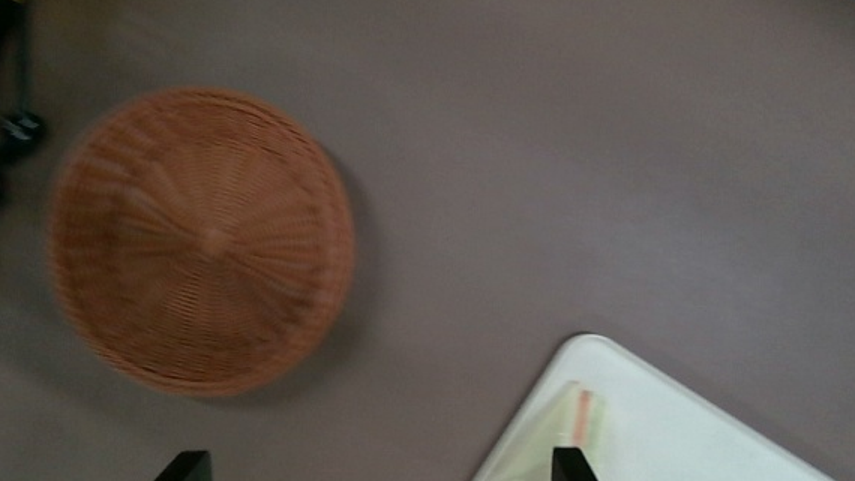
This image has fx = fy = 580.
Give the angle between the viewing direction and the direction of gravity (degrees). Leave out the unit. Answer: 5
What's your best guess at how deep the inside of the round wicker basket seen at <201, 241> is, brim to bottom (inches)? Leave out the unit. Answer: 1.7
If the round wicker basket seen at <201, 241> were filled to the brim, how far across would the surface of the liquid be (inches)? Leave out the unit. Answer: 10.8
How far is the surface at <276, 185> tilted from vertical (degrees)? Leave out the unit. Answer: 87
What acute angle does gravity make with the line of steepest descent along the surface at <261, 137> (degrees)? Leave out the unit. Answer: 39
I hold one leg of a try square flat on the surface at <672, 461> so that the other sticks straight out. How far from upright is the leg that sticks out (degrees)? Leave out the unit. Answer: 1
